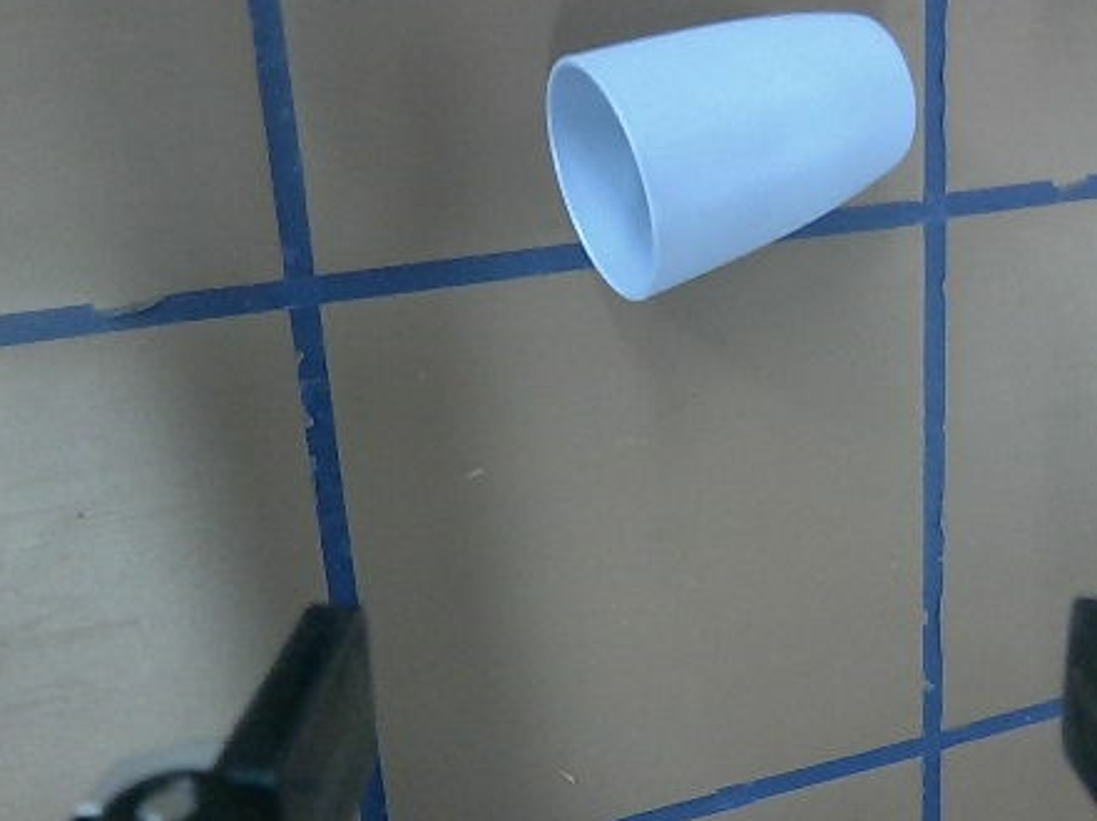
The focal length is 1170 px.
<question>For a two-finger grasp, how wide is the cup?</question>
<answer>roughly 7.0 centimeters</answer>
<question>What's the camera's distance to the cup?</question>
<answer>roughly 34.1 centimeters</answer>
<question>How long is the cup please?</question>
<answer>roughly 11.9 centimeters</answer>
